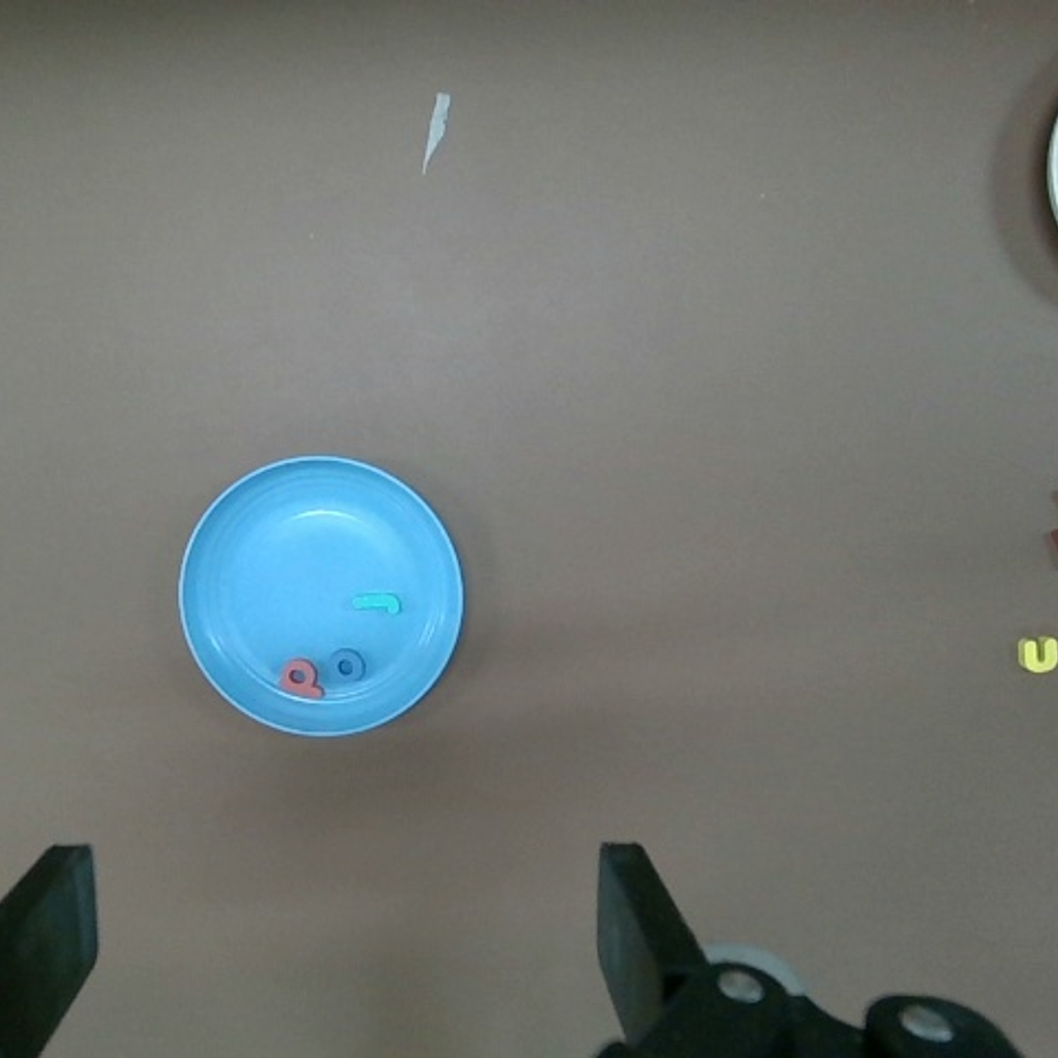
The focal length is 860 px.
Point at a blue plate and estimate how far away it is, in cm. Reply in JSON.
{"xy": [320, 563], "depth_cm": 61.2}
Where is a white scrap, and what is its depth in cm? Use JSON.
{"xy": [444, 98], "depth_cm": 57.9}
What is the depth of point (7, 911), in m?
0.125
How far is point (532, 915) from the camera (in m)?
0.639
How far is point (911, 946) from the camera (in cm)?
63.2
